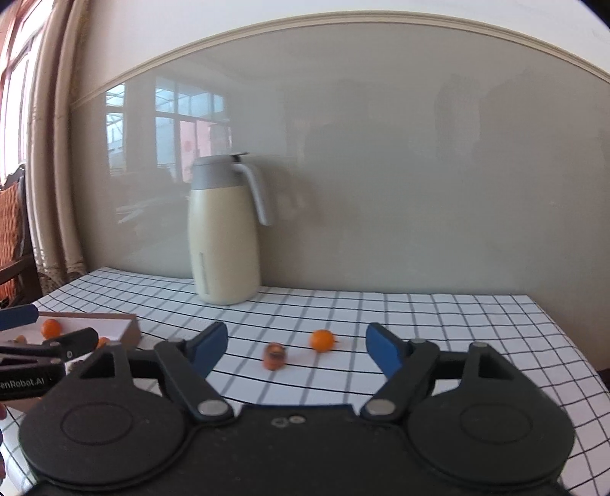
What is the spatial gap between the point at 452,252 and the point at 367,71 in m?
0.386

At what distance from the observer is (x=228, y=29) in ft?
1.529

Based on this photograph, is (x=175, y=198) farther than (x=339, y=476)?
Yes

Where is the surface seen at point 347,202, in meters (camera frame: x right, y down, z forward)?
(0.091, -0.108, 0.526)

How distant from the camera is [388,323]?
0.442 meters

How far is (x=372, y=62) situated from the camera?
1.406ft

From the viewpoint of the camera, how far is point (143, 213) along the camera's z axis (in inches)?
25.69

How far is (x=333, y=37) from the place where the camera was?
16.83 inches

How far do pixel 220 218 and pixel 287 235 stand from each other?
0.494ft

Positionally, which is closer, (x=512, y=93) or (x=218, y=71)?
(x=512, y=93)

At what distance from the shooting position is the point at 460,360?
7.8 centimetres

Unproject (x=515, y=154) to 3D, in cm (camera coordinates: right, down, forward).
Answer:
(42.2, -20.5, 40.8)

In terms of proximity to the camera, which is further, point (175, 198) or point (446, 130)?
point (175, 198)

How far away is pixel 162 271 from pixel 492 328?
75.3 cm

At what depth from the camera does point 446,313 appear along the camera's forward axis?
0.452 m

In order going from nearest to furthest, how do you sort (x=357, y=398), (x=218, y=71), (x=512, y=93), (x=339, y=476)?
(x=339, y=476)
(x=357, y=398)
(x=512, y=93)
(x=218, y=71)

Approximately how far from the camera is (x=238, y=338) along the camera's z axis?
422 mm

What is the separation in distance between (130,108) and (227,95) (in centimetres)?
30.4

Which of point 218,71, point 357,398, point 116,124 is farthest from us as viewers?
point 116,124

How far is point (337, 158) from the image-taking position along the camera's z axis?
19.91 inches

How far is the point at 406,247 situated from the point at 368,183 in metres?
0.143

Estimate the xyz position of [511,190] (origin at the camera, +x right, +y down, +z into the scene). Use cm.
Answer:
(41.5, -13.7, 43.3)

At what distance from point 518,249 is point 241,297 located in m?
0.575
